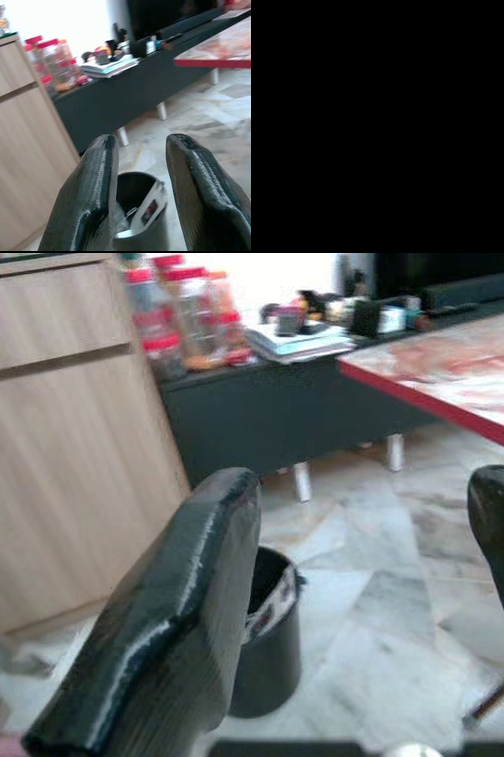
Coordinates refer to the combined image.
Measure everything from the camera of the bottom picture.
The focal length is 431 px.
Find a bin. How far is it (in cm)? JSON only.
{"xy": [264, 641], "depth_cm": 78.5}
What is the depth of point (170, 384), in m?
1.090
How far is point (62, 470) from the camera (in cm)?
94.4
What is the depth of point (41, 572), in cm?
103.4
